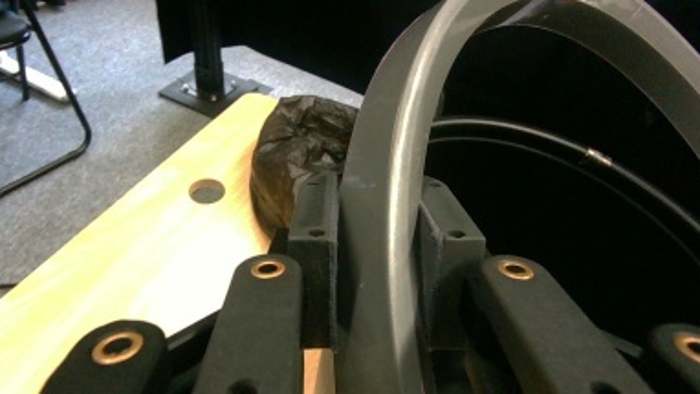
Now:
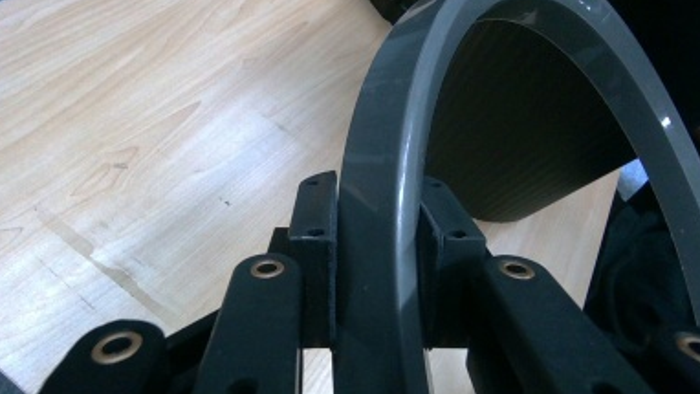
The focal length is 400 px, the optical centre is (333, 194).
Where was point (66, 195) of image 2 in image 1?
out of view
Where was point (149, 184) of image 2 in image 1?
out of view
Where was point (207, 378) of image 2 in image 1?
on the gripper
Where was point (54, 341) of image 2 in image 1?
out of view
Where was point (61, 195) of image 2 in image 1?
out of view
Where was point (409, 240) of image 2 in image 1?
moved
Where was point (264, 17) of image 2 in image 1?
[166, 317]
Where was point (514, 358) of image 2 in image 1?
on the gripper
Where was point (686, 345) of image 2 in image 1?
on the gripper
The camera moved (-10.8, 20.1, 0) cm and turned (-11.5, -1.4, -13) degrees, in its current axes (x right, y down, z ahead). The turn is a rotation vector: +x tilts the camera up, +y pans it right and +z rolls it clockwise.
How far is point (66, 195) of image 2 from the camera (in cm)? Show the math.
Same point in image 1: out of view, so can't triangulate
Estimated depth ≈ 29.7 cm
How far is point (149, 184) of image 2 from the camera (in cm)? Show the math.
Same point in image 1: out of view, so can't triangulate
Estimated depth ≈ 31.9 cm
